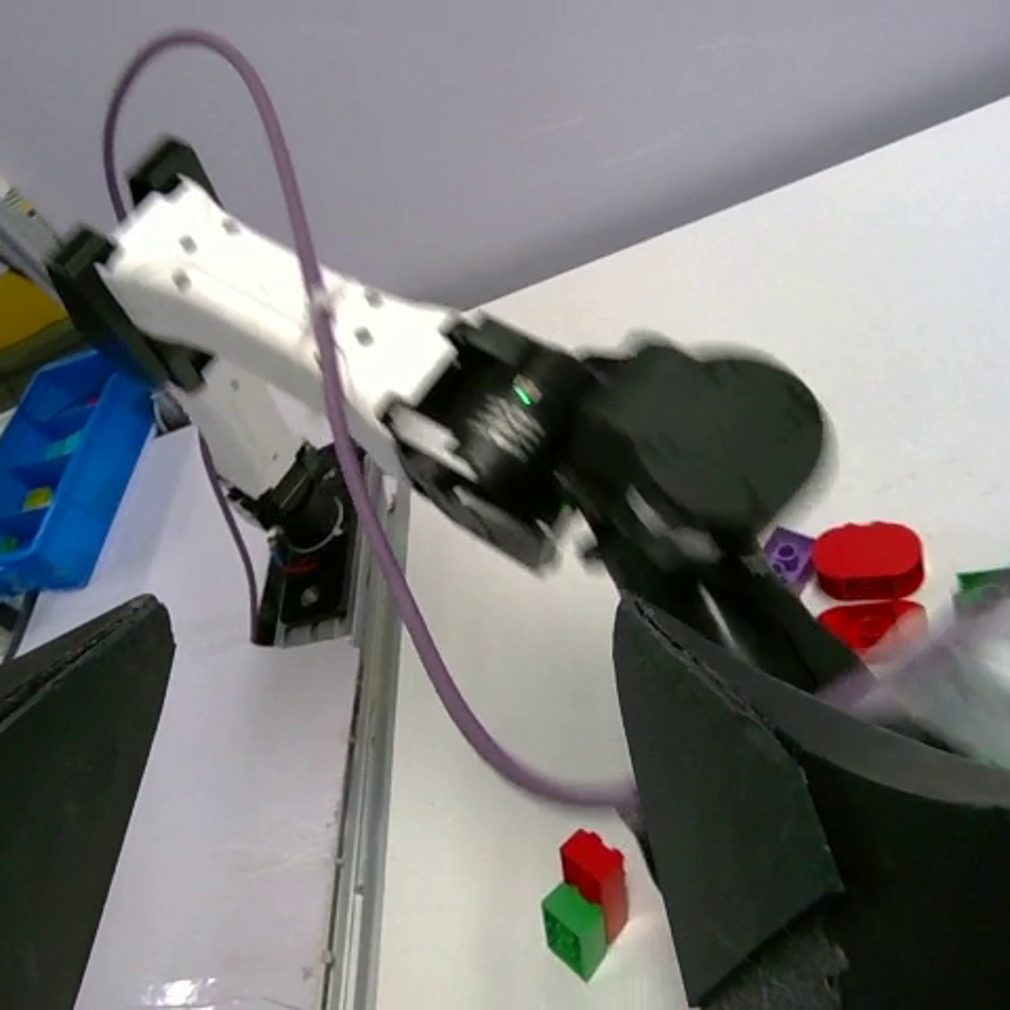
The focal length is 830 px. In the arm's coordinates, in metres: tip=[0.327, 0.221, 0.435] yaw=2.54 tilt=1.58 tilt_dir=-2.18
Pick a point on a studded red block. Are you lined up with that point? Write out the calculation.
Studded red block: pixel (592, 867)
Going straight down, the gripper lands at: (757, 1000)
Offset right in the picture: about -0.066 m
Offset up in the picture: about 0.063 m
Picture right, in the arm's axes = (cos(yaw), sin(yaw)) = (cos(2.54), sin(2.54)) = (-0.824, 0.566)
Picture up, in the arm's axes = (-sin(yaw), cos(yaw)) = (-0.566, -0.824)
Move = offset right * picture right + offset up * picture up = -0.066 * (-0.824, 0.566) + 0.063 * (-0.566, -0.824) = (0.019, -0.089) m
Target = tip + move = (0.327, 0.221) + (0.019, -0.089) = (0.346, 0.132) m
Length of the move = sqrt(0.019^2 + (-0.089)^2) = 0.091 m
Lined up (within 0.02 m)? 0.091 >= 0.02, so no
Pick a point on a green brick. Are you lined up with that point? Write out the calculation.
Green brick: pixel (575, 924)
Going straight down, the gripper lands at: (757, 1000)
Offset right in the picture: about -0.085 m
Offset up in the picture: about 0.040 m
Picture right, in the arm's axes = (cos(yaw), sin(yaw)) = (cos(2.54), sin(2.54)) = (-0.824, 0.566)
Picture up, in the arm's axes = (-sin(yaw), cos(yaw)) = (-0.566, -0.824)
Move = offset right * picture right + offset up * picture up = -0.085 * (-0.824, 0.566) + 0.040 * (-0.566, -0.824) = (0.047, -0.081) m
Target = tip + move = (0.327, 0.221) + (0.047, -0.081) = (0.374, 0.140) m
Length of the move = sqrt(0.047^2 + (-0.081)^2) = 0.094 m
Lined up (within 0.02 m)? 0.094 >= 0.02, so no
